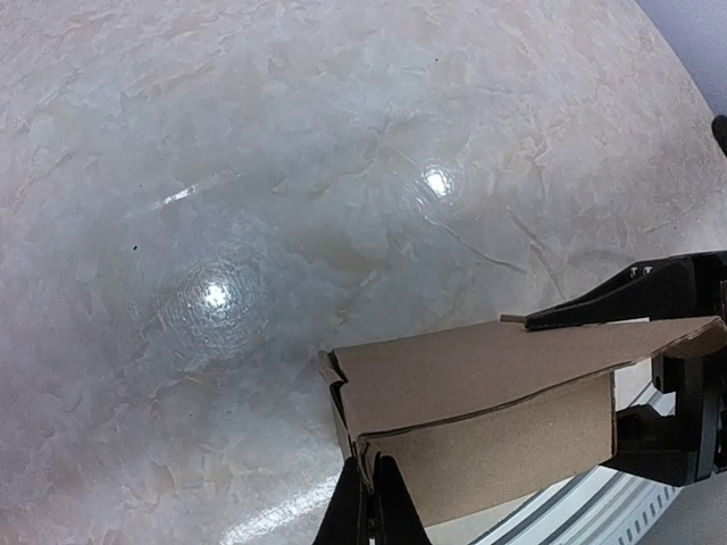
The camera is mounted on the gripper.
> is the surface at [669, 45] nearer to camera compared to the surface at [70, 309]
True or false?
False.
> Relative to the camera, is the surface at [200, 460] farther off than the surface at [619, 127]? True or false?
False.
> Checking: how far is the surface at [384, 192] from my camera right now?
About 25.2cm.
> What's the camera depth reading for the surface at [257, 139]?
24.2cm or so.
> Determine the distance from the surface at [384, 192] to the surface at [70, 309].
They're about 21.3cm apart.
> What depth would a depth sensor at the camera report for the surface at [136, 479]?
Maybe 19.0cm.
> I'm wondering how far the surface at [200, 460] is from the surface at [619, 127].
About 43.4cm, straight-line.
